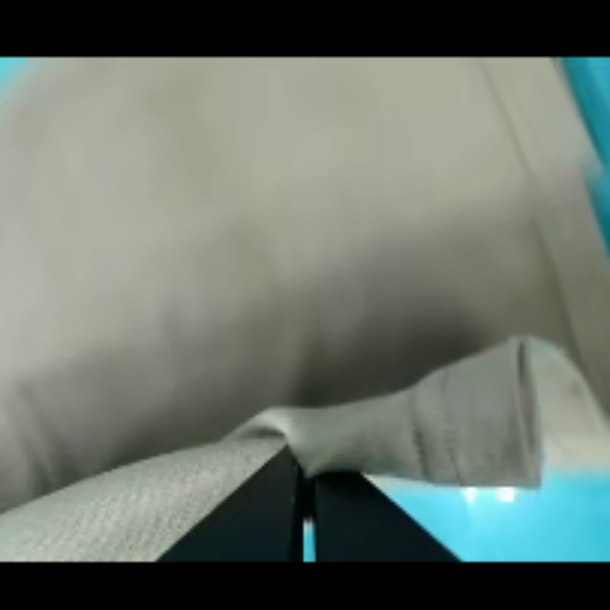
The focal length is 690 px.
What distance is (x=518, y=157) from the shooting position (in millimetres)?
252

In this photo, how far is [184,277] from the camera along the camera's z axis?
0.318 metres

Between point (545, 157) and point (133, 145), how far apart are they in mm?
177

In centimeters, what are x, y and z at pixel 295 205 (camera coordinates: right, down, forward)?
(-0.4, -4.1, 28.8)

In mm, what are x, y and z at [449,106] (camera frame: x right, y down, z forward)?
(52, -72, 258)

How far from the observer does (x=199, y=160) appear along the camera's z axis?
0.303 metres

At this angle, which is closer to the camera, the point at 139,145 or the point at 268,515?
the point at 268,515

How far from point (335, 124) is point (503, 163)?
0.066m

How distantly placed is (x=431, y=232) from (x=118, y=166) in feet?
0.494

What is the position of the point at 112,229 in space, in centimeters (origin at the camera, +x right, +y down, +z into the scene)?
(-9.3, -3.6, 33.1)

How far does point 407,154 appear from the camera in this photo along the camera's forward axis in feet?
0.874

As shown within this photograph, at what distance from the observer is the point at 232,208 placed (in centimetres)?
30.1

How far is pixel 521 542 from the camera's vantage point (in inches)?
11.91

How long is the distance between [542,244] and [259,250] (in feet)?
0.374

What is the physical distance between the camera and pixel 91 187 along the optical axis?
1.088 ft

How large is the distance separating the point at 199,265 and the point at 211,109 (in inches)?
2.67

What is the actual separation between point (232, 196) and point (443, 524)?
17.7 cm

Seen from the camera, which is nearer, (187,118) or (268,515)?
(268,515)

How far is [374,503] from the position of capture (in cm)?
14.7

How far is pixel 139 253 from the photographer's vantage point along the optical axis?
12.88 inches
